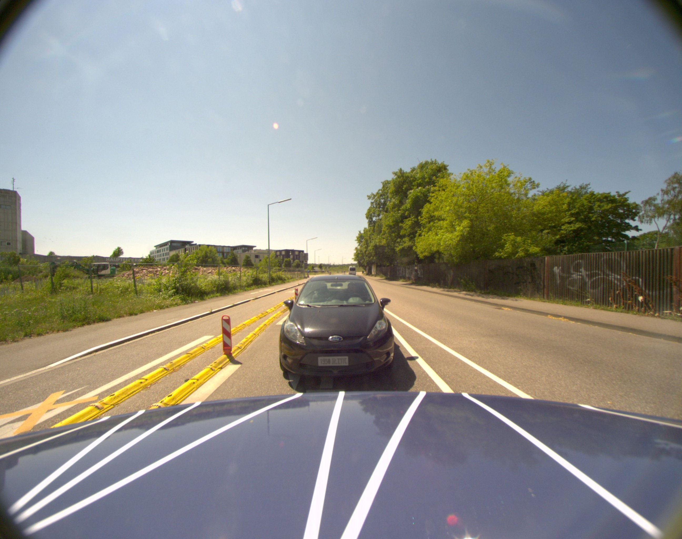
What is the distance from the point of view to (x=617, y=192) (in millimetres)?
44355

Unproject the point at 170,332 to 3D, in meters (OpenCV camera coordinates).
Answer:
(-4.95, 1.75, 6.92)

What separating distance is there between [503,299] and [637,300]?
4.79 meters

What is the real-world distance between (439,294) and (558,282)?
20.5 ft

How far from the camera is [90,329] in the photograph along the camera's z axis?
274 inches

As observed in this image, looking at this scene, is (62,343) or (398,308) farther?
(398,308)

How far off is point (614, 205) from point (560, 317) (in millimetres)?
53994

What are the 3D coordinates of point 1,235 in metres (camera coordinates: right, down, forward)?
(-13.29, -1.42, 9.34)

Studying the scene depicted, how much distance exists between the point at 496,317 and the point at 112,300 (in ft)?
56.9

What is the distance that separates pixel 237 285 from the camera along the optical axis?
18.2 meters

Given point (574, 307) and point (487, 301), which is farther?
point (487, 301)

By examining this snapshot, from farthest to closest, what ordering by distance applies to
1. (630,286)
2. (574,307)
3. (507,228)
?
1. (507,228)
2. (574,307)
3. (630,286)

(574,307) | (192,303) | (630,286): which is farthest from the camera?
(192,303)

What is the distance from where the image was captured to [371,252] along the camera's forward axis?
3389 cm

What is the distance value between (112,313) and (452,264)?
19386mm

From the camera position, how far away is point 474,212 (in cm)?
1525

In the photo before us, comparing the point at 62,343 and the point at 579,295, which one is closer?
the point at 62,343

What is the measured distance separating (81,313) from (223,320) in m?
3.88

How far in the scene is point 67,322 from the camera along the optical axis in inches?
268

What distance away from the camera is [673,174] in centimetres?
4496

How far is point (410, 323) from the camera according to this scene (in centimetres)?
750

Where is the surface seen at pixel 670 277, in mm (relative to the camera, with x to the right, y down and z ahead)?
(9647, 145, 7039)

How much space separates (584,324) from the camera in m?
7.08
